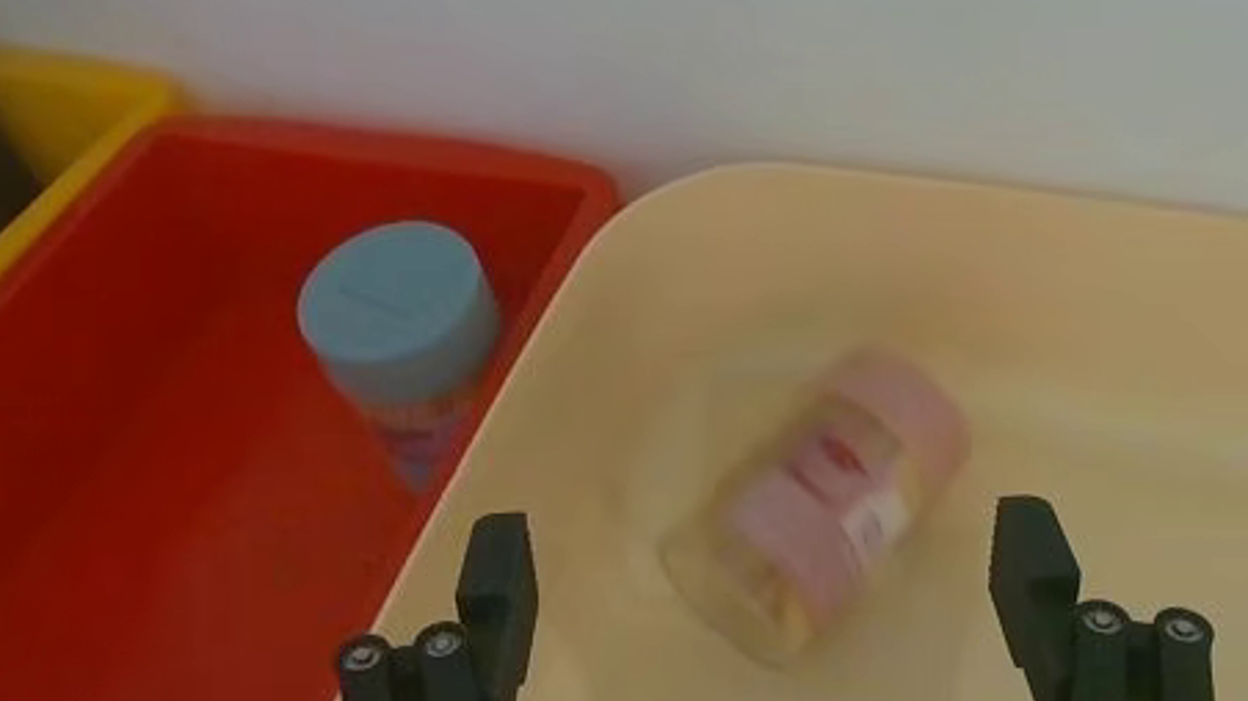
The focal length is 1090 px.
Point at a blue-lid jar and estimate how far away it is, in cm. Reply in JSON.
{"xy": [398, 316], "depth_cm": 27.9}
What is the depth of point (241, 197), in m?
0.38
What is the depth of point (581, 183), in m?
0.33
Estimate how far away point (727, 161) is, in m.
0.33
